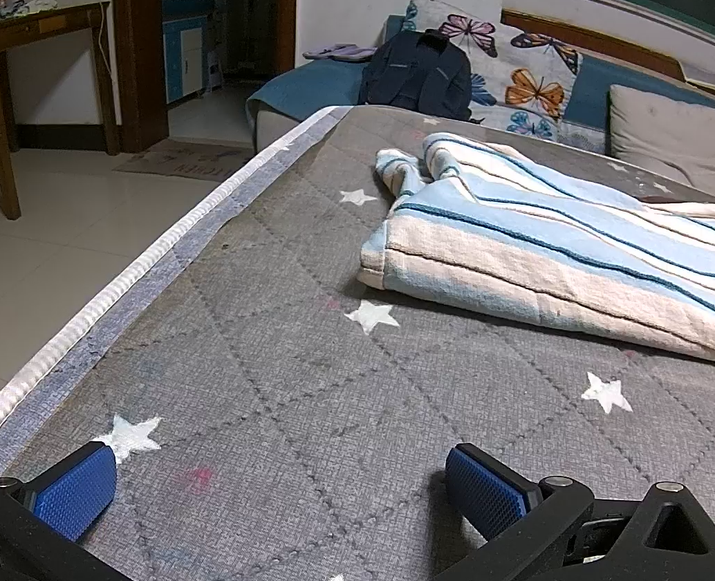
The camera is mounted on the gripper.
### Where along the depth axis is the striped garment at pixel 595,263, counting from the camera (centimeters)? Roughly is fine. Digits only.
23

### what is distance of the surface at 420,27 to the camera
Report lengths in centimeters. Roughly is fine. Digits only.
157

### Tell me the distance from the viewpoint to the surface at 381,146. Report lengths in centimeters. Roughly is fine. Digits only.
43

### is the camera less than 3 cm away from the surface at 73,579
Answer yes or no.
No.

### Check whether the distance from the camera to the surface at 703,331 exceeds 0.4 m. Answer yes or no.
No.

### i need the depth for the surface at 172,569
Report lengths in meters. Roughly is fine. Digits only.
0.12

